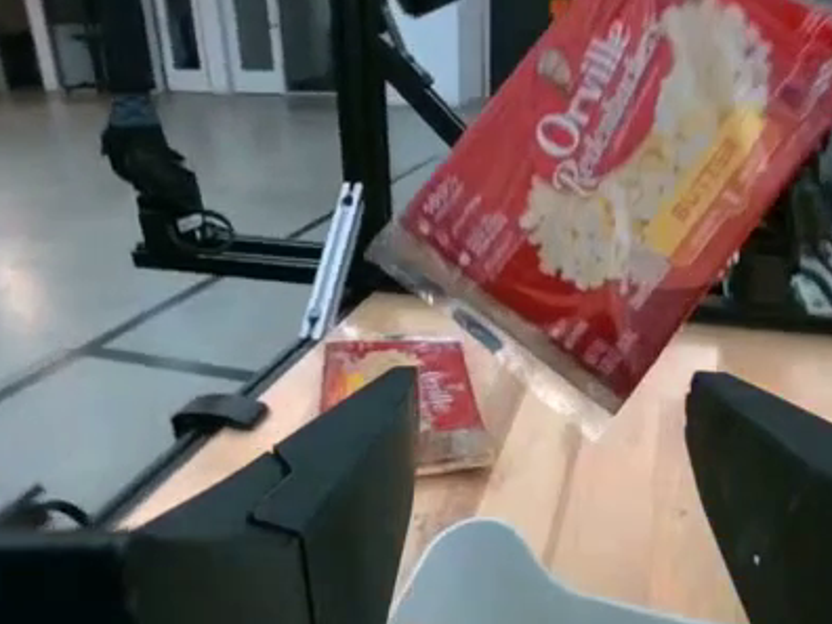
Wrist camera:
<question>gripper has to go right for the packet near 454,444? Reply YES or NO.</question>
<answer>NO</answer>
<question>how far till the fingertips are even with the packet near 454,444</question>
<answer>around 9.8 inches</answer>
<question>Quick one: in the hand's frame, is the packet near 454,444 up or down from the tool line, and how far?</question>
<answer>down: 7.1 inches</answer>
